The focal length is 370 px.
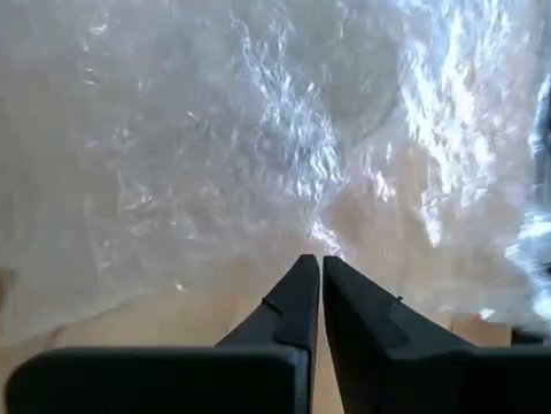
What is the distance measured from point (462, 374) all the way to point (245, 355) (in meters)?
0.02

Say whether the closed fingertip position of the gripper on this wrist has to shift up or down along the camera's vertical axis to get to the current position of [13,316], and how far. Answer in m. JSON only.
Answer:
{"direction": "down", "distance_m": 0.031}

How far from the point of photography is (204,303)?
20.2 cm

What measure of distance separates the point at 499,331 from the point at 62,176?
0.29 meters

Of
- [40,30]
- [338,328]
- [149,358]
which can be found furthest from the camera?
[40,30]

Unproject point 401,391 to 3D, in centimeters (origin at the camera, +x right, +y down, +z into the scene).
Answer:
(1.8, 2.6, 5.1)

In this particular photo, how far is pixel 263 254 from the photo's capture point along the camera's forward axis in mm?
211

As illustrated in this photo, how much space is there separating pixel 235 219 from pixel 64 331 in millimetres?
100

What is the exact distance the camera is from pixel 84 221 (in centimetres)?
19.4

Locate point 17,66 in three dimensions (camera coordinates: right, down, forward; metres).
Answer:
(-0.149, -0.081, 0.219)

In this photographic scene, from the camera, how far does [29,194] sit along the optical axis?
191 millimetres

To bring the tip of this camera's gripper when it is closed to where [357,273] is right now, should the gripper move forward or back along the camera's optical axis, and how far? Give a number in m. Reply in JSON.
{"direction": "back", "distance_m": 0.019}

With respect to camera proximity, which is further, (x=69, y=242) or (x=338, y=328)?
(x=69, y=242)

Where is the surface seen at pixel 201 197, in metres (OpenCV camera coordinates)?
(-0.042, -0.006, 0.213)

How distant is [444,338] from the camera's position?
0.06 metres

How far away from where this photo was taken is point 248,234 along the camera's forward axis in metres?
0.21

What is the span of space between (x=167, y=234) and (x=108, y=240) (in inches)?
1.15

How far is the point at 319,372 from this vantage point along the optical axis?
20.6 cm

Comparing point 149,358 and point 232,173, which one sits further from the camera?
point 232,173

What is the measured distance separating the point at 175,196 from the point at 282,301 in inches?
5.93

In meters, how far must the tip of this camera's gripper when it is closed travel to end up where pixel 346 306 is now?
0.03

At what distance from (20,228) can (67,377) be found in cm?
18.4

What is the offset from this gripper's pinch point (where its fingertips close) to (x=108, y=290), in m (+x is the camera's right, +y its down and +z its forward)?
(-0.097, 0.022, 0.078)

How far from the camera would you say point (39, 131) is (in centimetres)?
20.2

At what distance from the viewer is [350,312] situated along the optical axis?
73 millimetres

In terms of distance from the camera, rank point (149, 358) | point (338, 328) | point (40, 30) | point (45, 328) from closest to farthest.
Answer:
point (149, 358) → point (338, 328) → point (45, 328) → point (40, 30)
